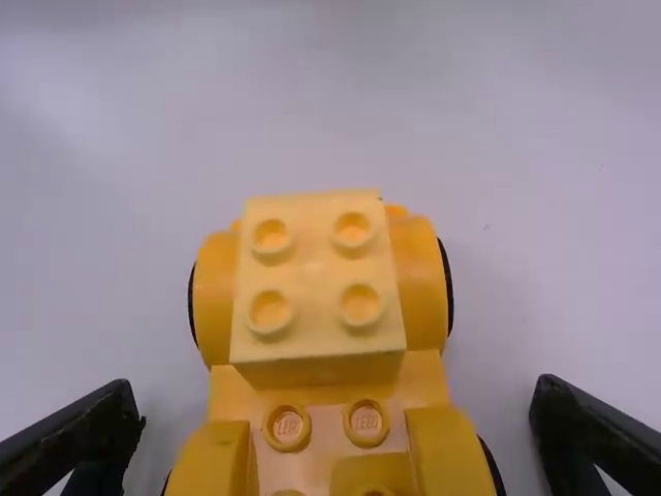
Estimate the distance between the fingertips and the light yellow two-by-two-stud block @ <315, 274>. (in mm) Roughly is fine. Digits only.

34

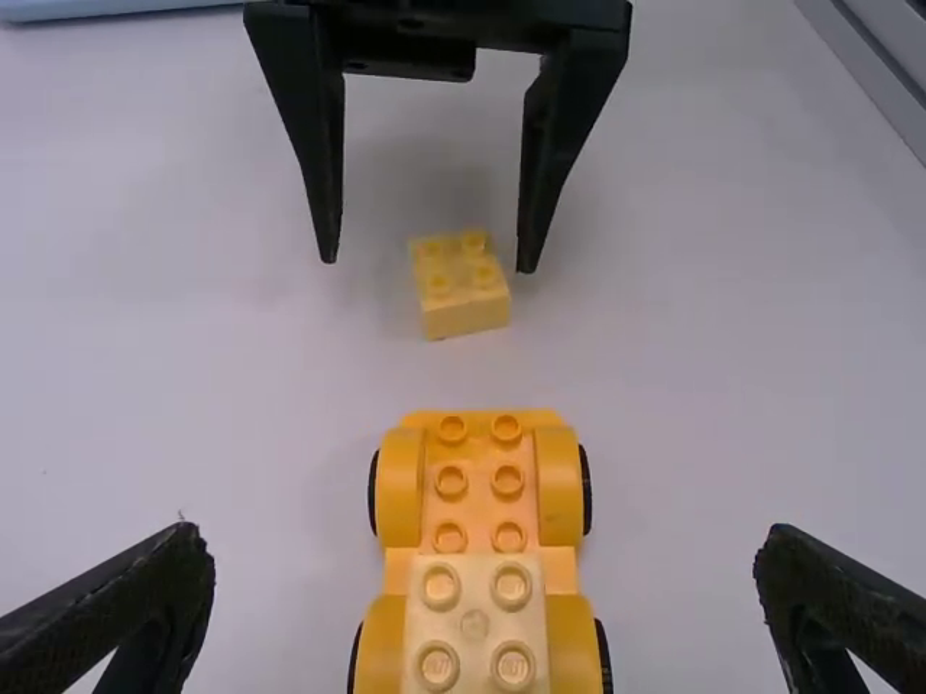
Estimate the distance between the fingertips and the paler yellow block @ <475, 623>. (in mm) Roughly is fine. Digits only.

36

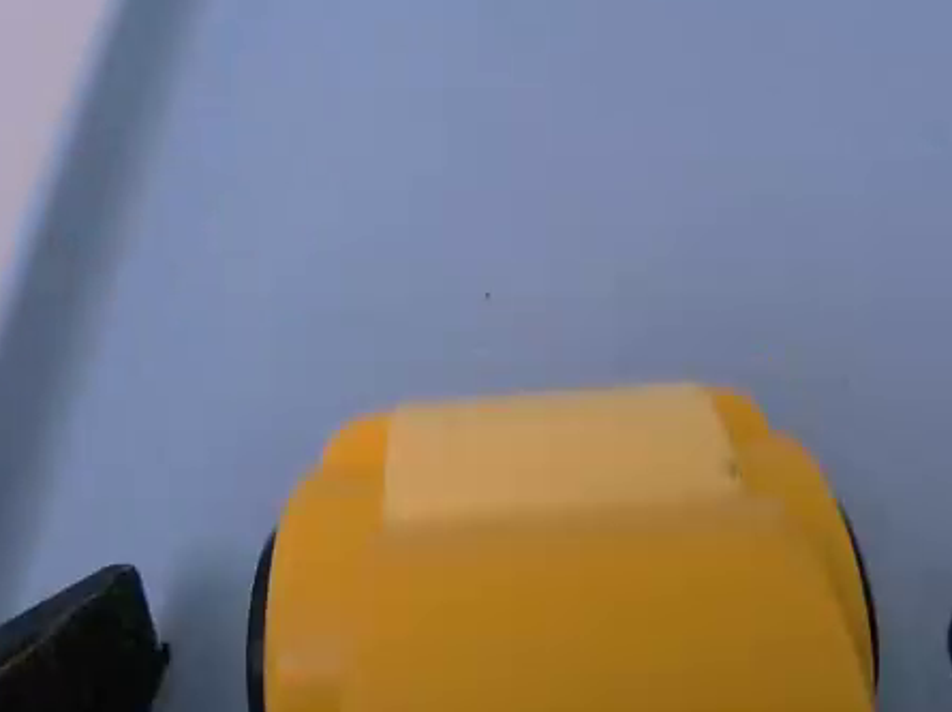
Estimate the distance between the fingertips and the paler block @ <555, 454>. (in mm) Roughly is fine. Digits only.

24

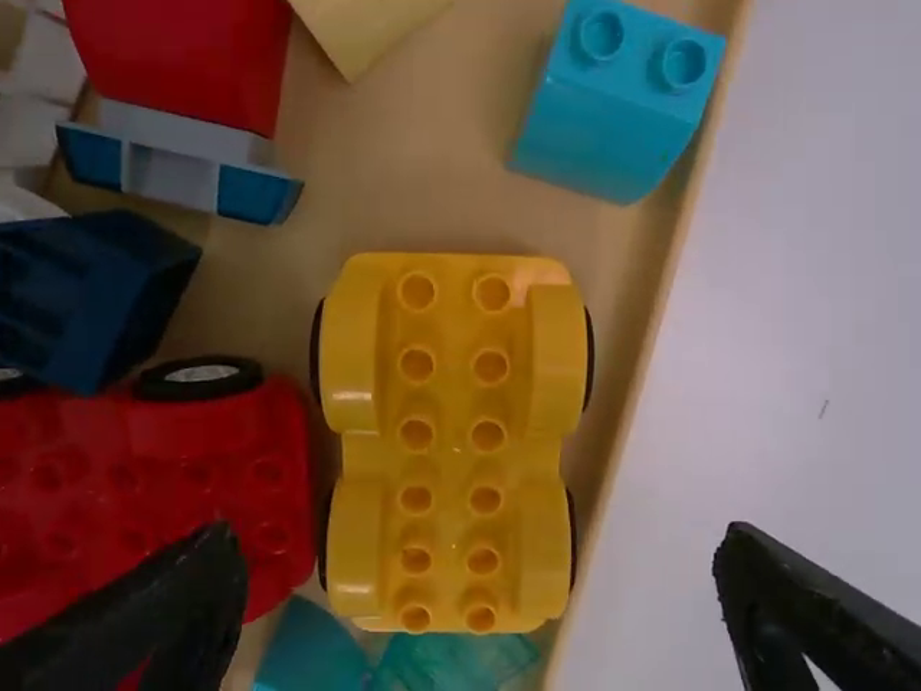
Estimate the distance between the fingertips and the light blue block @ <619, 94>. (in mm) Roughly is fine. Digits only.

89

